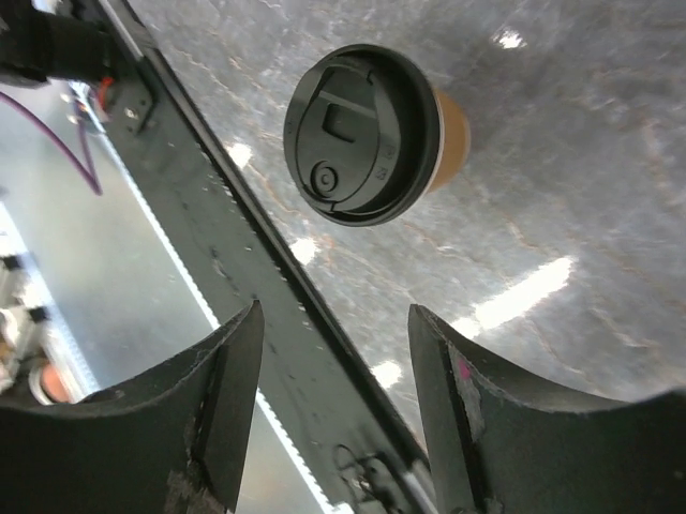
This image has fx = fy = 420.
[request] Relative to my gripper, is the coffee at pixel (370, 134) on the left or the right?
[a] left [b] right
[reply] [b] right
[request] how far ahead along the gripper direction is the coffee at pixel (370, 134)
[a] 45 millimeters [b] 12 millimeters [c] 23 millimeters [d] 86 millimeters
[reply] [d] 86 millimeters
